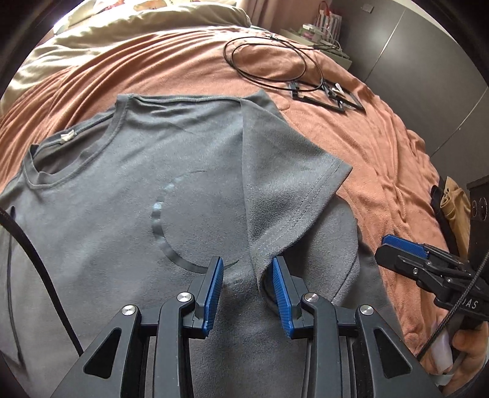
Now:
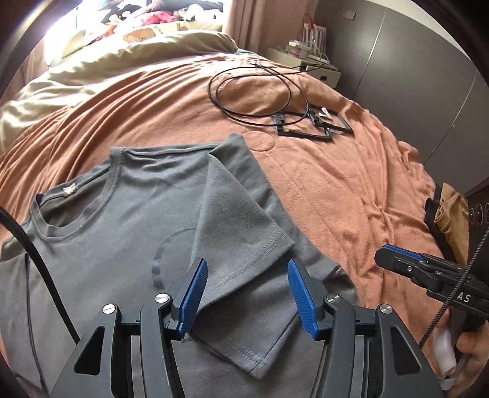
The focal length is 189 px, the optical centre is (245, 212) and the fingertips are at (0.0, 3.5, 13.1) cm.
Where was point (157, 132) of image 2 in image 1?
[168, 83]
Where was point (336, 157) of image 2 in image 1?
[349, 128]
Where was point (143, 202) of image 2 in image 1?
[148, 144]
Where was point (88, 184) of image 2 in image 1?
[88, 130]
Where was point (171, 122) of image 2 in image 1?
[184, 76]
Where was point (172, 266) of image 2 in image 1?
[176, 210]
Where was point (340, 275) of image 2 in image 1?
[359, 239]
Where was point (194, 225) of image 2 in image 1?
[205, 167]
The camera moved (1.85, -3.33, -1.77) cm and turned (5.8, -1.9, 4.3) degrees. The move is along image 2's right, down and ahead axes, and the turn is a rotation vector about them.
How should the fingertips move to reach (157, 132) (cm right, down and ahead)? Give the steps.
In image 1: (168, 83)
Lens distortion: too large to triangulate
Estimated depth ≈ 25.7 cm
Right of the camera ≈ -14.1 cm
Down from the camera ≈ -12.8 cm
Offset = (right, down, depth) − fingertips = (-14.1, -12.8, 25.7) − (0.0, 3.5, 13.1) = (-14.1, -16.3, 12.6) cm
Between the fingers? no
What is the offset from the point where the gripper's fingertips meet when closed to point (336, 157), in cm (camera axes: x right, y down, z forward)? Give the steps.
In image 1: (349, 128)
Lens distortion: too large to triangulate
Estimated depth ≈ 27.7 cm
Right of the camera ≈ 14.9 cm
Down from the camera ≈ -9.1 cm
Offset = (right, down, depth) − fingertips = (14.9, -9.1, 27.7) − (0.0, 3.5, 13.1) = (14.9, -12.6, 14.6) cm
Between the fingers? no
